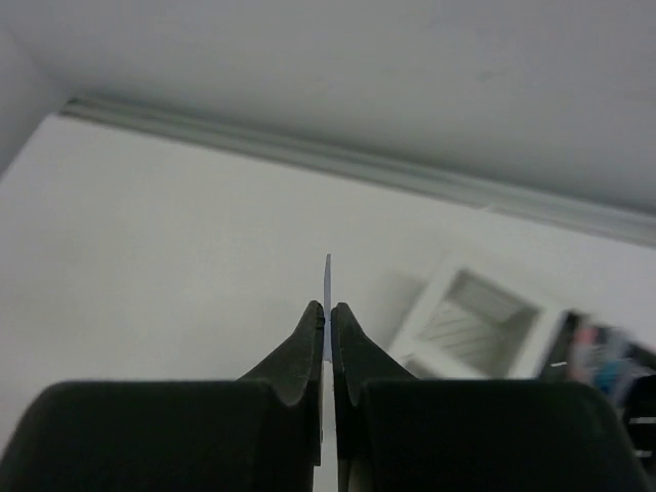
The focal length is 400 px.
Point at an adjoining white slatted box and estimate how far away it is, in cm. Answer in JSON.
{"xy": [484, 322], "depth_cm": 42.4}
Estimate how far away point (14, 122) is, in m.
0.714
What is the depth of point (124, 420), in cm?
3.2
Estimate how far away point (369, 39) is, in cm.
43.0
